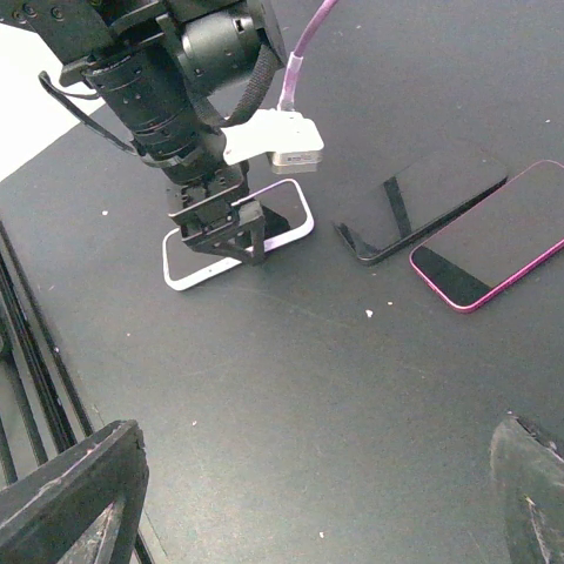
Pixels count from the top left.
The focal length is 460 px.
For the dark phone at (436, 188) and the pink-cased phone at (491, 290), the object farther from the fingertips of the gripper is the dark phone.
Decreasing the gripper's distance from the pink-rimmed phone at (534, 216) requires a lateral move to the right.
